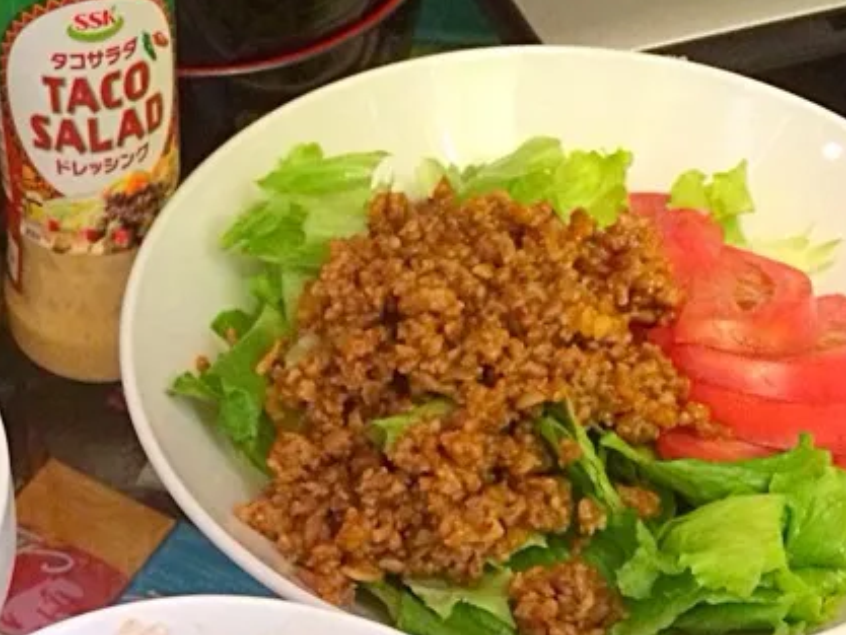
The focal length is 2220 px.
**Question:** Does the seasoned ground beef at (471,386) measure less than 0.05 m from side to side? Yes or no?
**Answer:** no

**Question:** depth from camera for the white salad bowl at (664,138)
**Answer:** ~0.617 m

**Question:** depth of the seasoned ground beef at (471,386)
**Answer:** ~0.543 m

